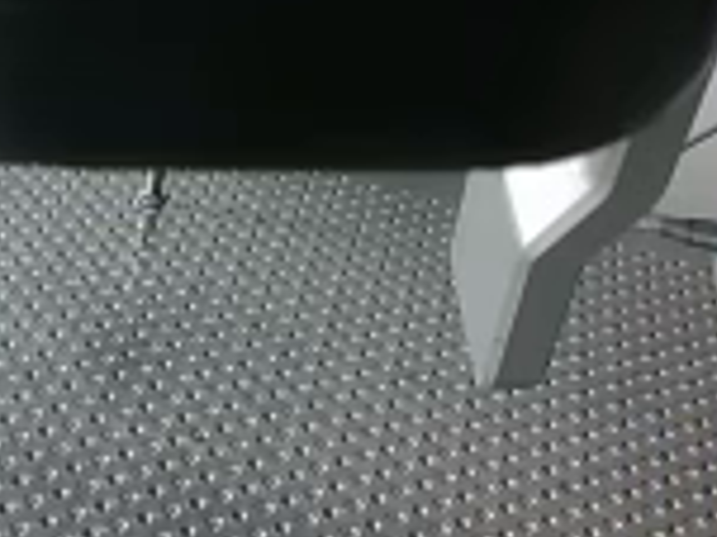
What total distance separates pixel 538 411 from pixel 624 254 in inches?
8.28

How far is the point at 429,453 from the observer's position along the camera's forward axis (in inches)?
28.93

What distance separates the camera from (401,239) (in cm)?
91.6

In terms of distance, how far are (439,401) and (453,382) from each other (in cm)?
2.2

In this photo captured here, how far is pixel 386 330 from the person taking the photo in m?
0.822

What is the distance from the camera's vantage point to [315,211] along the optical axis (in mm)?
923

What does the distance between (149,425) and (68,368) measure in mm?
57

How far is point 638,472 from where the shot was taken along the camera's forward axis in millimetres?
762

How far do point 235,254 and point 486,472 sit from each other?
0.698 feet

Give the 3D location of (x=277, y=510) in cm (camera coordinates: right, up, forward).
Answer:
(-3.7, -11.2, 66.8)

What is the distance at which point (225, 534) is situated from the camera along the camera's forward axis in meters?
0.644

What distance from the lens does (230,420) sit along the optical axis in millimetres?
718

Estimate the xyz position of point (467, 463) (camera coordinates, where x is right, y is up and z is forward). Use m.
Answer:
(0.053, -0.097, 0.735)

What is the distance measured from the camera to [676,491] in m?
0.756

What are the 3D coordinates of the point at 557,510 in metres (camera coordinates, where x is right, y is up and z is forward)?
(0.094, -0.116, 0.720)

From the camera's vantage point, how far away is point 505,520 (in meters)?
0.703

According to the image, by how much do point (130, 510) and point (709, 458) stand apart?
31.6 centimetres
